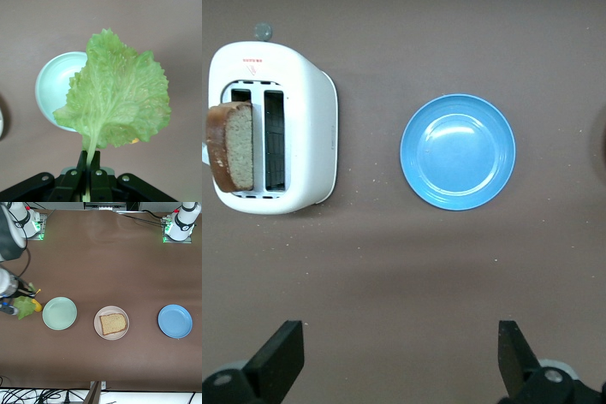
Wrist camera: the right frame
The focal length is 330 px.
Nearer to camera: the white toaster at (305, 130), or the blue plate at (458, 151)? The white toaster.
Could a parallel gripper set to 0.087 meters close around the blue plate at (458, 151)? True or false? False
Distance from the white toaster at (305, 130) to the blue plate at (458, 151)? The distance is about 26.7 centimeters.
